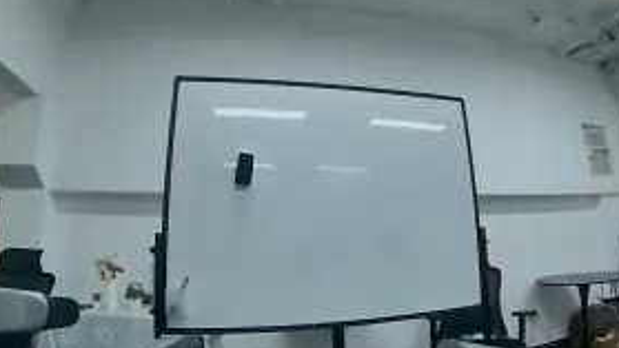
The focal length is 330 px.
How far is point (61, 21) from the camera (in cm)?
230.3
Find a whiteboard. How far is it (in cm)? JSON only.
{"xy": [318, 202], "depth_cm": 124.5}
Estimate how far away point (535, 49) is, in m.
3.269
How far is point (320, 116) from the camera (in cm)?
131.9
